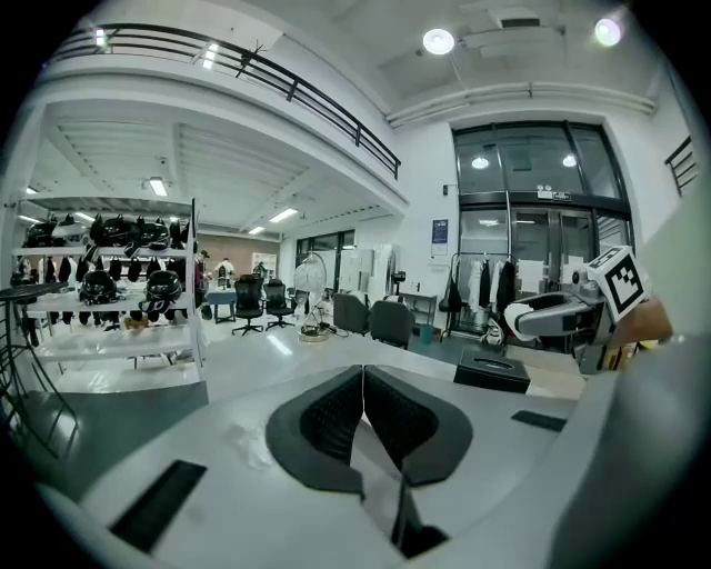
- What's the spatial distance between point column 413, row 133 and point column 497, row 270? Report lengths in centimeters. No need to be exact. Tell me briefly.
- Point column 413, row 133 and point column 497, row 270 are 343 centimeters apart.
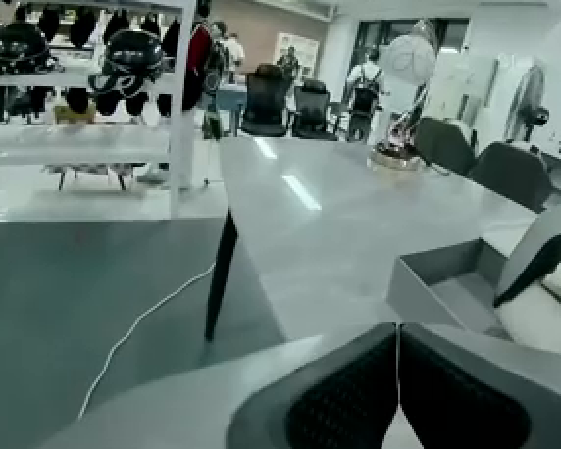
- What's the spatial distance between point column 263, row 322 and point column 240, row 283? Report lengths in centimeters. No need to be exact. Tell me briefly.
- Point column 263, row 322 and point column 240, row 283 are 25 centimeters apart.
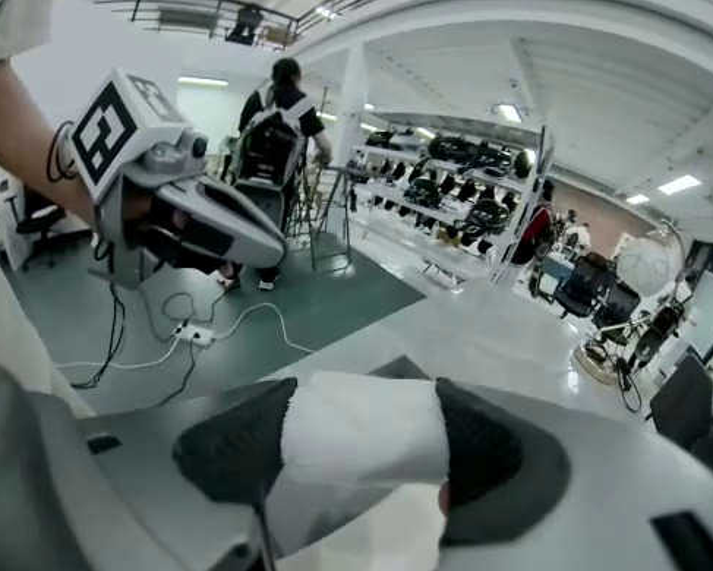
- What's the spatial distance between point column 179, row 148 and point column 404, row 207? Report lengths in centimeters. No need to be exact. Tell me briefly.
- Point column 179, row 148 and point column 404, row 207 are 266 centimeters apart.
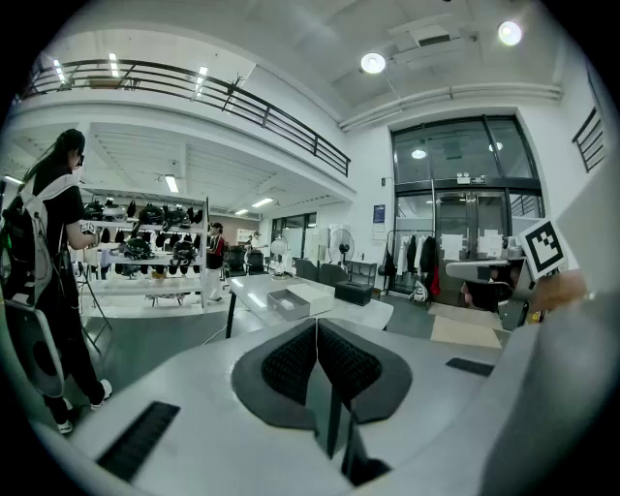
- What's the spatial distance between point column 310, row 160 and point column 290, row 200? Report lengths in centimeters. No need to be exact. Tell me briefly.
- Point column 310, row 160 and point column 290, row 200 are 239 centimeters apart.
